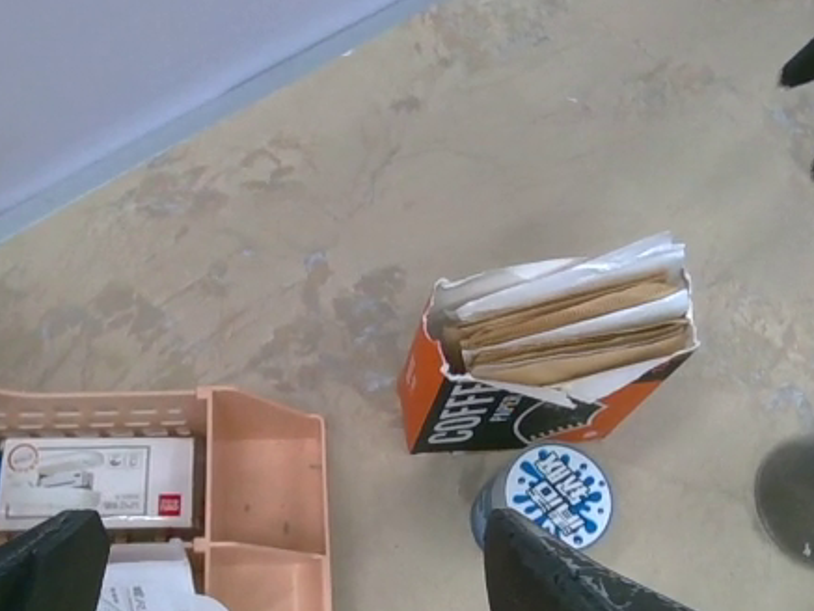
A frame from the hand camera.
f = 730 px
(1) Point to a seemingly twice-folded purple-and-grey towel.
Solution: The camera can't see the seemingly twice-folded purple-and-grey towel from here.
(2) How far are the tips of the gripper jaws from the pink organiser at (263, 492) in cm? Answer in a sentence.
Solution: I estimate 30.9 centimetres.
